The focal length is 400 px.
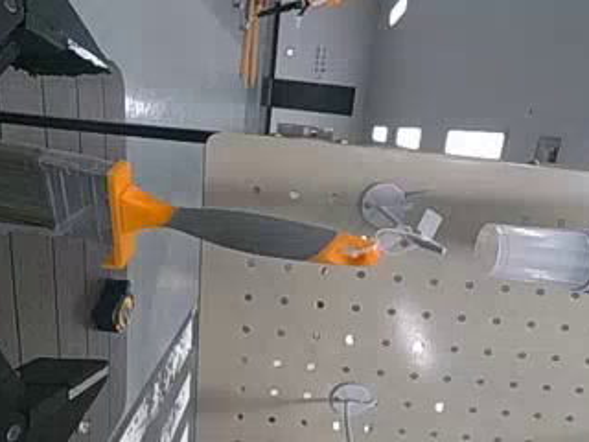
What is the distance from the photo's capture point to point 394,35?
4709 millimetres

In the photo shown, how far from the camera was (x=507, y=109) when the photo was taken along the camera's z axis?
127.12 inches

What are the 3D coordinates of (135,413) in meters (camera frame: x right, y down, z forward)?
(-1.053, 1.279, 2.627)

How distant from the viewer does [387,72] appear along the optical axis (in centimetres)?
477.8

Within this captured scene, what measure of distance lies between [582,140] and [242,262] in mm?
3113

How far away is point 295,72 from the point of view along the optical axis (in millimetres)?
5882

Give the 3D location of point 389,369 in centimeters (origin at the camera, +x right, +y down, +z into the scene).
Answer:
(8.0, 12.6, 33.5)

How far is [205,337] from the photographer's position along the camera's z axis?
33.1cm

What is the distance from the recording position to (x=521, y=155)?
3.049m

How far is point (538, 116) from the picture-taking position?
295.6 centimetres

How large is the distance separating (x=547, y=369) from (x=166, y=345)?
340.8 centimetres

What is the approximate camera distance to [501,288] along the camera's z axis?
314mm

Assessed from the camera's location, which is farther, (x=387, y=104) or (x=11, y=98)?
(x=387, y=104)

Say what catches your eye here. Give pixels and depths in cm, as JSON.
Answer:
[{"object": "brush", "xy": [127, 203], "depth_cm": 20.6}]

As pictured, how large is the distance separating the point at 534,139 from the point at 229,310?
10.837ft

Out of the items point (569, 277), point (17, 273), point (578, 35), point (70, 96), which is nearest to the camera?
point (569, 277)

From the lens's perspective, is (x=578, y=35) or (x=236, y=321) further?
(x=578, y=35)

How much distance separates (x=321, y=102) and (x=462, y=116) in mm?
2510
